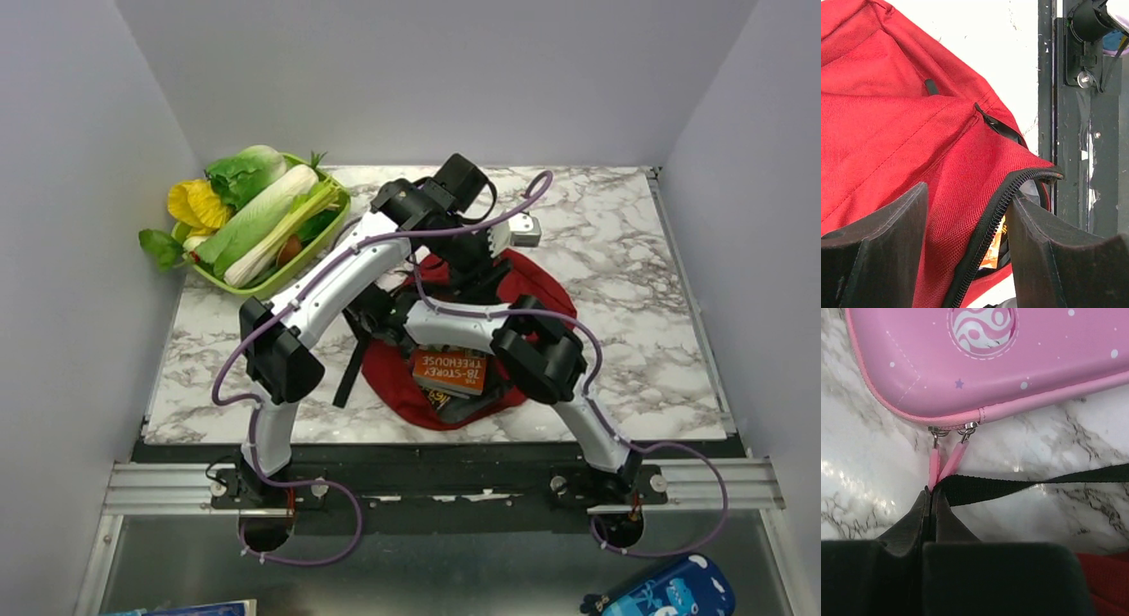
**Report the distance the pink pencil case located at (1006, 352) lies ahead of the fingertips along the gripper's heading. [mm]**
24 mm.

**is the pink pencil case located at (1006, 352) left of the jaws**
No.

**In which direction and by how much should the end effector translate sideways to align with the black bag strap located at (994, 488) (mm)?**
36 mm right.

